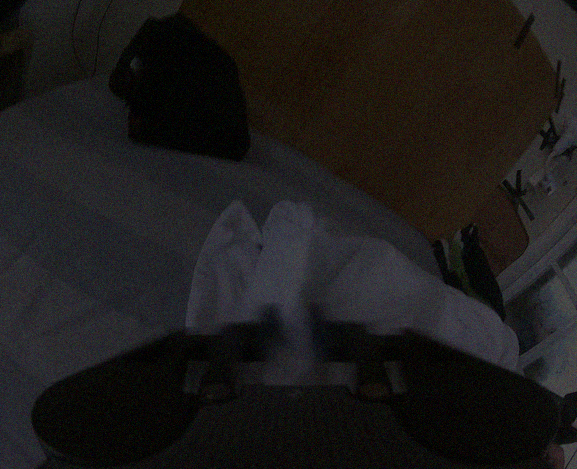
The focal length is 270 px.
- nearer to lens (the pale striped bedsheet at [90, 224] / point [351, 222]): pale striped bedsheet at [90, 224]
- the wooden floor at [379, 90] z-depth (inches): 16.0
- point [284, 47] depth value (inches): 14.2
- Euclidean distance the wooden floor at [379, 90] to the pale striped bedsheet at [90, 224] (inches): 18.6
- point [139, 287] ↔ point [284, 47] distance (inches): 16.9
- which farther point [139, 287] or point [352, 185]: point [352, 185]
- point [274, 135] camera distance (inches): 18.6
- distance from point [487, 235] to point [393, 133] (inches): 16.8
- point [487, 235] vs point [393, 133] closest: point [393, 133]
